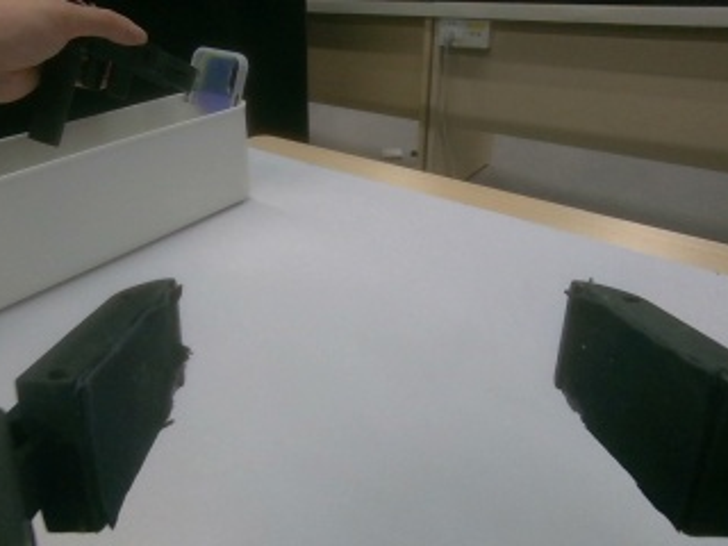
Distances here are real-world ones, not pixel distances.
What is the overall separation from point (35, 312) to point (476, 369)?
30.5cm

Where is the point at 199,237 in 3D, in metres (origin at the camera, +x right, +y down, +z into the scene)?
(-0.146, -0.031, 0.427)

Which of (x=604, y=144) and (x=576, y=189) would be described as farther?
(x=576, y=189)

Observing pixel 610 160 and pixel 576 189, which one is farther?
pixel 610 160

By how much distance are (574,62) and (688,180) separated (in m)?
0.93

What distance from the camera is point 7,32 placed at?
311 millimetres

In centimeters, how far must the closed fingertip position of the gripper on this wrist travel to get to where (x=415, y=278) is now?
25.9

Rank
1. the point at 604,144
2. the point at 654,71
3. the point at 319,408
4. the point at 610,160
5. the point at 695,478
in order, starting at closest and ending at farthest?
the point at 695,478
the point at 319,408
the point at 654,71
the point at 604,144
the point at 610,160

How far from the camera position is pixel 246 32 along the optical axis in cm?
126.2

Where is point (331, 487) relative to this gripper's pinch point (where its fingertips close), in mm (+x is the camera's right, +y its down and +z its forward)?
(-15, 93, 114)

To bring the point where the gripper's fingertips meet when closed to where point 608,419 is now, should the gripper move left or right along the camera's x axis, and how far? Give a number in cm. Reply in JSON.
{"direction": "right", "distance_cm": 4.4}

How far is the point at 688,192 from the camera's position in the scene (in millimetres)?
1997

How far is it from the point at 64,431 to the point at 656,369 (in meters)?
0.09

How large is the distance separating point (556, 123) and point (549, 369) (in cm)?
151.7

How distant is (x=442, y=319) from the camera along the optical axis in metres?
0.33

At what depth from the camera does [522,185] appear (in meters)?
2.11

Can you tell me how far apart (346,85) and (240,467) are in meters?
1.87

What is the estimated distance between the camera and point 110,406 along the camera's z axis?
0.213 feet

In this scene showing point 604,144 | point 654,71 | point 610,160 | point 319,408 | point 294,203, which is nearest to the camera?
point 319,408

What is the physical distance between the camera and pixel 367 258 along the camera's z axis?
15.56 inches

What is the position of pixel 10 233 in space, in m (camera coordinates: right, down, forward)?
(-0.242, -0.027, 0.318)

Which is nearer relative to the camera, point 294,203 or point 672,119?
point 294,203

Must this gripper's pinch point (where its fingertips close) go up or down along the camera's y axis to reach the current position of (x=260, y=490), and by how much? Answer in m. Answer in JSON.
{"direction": "down", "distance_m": 0.094}

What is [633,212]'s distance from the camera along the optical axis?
6.138ft

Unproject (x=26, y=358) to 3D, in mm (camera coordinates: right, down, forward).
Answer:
(-215, 54, 297)

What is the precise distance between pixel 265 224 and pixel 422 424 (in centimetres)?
25.4

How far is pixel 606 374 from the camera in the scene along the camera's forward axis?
92 millimetres
